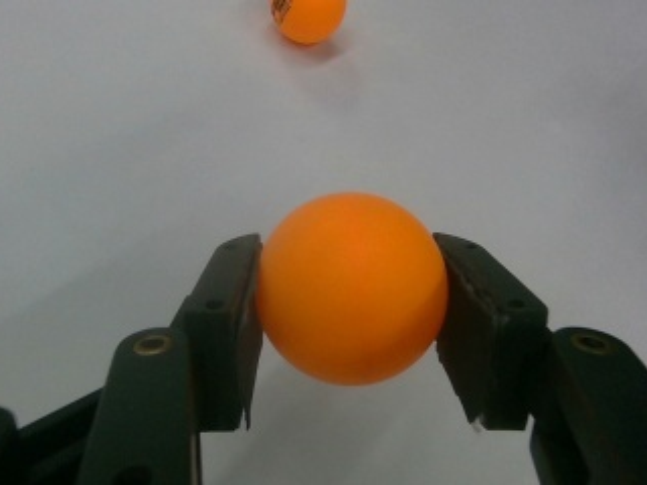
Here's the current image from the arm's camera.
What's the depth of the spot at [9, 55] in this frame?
19.0 cm.

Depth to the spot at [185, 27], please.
22.6 cm.

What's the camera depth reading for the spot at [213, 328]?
7.0 cm.

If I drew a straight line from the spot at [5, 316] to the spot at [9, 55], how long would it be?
12.5 cm.

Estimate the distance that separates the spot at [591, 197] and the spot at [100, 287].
24.5 cm.

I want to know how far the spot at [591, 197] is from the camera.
24.3 cm.

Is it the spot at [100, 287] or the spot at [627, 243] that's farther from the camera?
The spot at [627, 243].

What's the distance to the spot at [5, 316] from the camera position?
14.0 cm.

